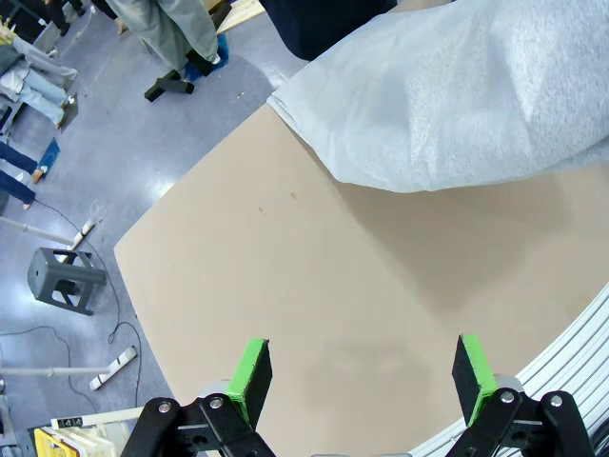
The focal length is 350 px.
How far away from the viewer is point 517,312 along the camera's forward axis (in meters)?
0.375

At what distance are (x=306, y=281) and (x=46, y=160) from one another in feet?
10.686

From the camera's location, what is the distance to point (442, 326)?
407mm

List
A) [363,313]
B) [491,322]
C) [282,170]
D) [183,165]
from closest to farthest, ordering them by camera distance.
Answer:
[491,322]
[363,313]
[282,170]
[183,165]

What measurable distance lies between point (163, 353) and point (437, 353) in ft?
1.476

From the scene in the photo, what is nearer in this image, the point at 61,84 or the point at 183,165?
the point at 183,165

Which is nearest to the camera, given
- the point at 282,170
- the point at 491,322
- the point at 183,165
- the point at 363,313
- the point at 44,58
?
the point at 491,322

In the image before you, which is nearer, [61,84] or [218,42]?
[218,42]

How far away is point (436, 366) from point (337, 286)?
0.173 meters

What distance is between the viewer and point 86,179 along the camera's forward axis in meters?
2.189

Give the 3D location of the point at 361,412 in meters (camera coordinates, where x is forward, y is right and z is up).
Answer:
(0.417, 0.077, -0.241)

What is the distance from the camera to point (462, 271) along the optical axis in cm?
41.4

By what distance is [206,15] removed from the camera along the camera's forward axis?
1718 millimetres

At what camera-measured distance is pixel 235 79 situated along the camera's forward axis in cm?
186.6

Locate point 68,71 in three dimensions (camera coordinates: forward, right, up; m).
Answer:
(2.705, -2.437, 1.676)

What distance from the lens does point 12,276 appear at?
242.7 cm

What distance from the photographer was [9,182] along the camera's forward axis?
2159 millimetres

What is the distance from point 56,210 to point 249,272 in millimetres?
2603

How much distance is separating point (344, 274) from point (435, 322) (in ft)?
0.457

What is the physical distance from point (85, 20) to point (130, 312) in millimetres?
4105

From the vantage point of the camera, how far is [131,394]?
1614 millimetres

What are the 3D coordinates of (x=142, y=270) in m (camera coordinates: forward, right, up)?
(0.609, -0.309, -0.072)
